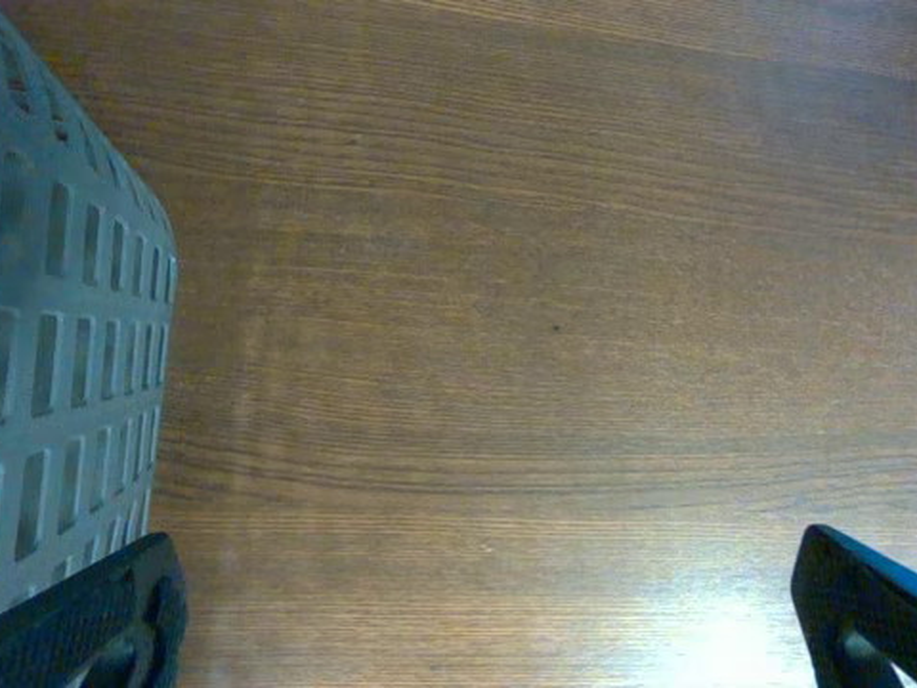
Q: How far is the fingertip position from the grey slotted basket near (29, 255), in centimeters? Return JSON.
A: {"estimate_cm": 13.7}
